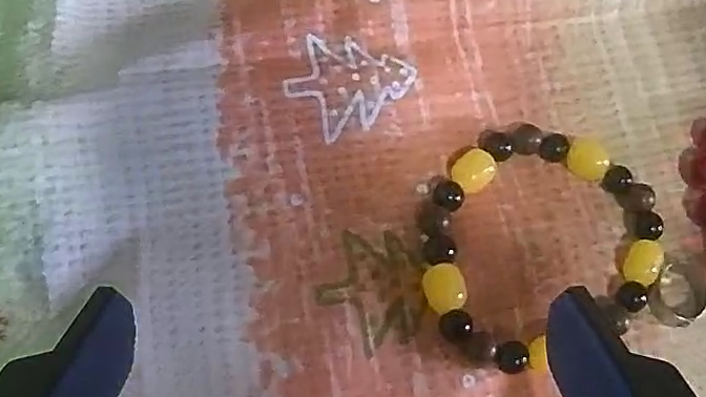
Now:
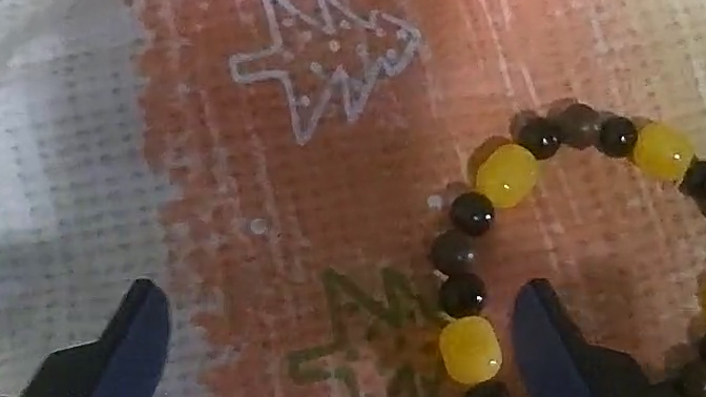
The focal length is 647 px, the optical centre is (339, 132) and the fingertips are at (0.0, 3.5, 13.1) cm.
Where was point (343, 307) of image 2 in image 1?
[356, 255]
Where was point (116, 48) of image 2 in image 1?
[201, 68]
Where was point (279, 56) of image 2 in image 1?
[317, 81]
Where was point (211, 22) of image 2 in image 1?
[269, 55]
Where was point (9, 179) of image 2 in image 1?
[113, 155]
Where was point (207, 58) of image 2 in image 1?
[266, 79]
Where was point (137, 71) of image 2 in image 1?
[216, 85]
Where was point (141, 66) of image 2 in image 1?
[219, 82]
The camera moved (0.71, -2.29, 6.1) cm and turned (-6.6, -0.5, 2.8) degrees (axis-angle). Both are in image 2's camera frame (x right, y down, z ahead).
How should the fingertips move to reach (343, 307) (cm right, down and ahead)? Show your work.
Same point in image 1: (356, 255)
Lens distortion: small
Without the rotation = (356, 255) rotated by (6.6, 0.5, -2.8) degrees = (365, 178)
Shift in y = 178 - 307 = -129 px
Pixels from centre = 178 - 132 = 46 px
Depth = (focal length · move down - pixels from centre · move ahead) / shift = (647 · (-2.29) - 46 · 6.1) / (-129) = (-1481.63 - 280.6) / (-129) = -1762.23 / (-129) = 13.7 cm
Right of the camera = (x - centre x) · depth / focal length = (343 - 339) · 13.7 / 647 = 0.1 cm
Down from the camera = (y - centre y) · depth / focal length = (307 - 132) · 13.7 / 647 = 3.7 cm
Offset = (right, down, depth) - fingertips = (0.1, 3.7, 13.7) - (0.0, 3.5, 13.1) = (0.1, 0.2, 0.6) cm
Would the fingertips close on that exact spot? yes
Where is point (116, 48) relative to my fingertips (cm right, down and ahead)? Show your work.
Same point in image 1: (201, 68)
Lens distortion: too large to triangulate
Estimated depth ≈ 14.3 cm
Right of the camera ≈ -5.2 cm
Down from the camera ≈ -1.9 cm
Offset = (right, down, depth) - fingertips = (-5.2, -1.9, 14.3) - (0.0, 3.5, 13.1) = (-5.2, -5.4, 1.2) cm
Would the fingertips close on that exact spot? no
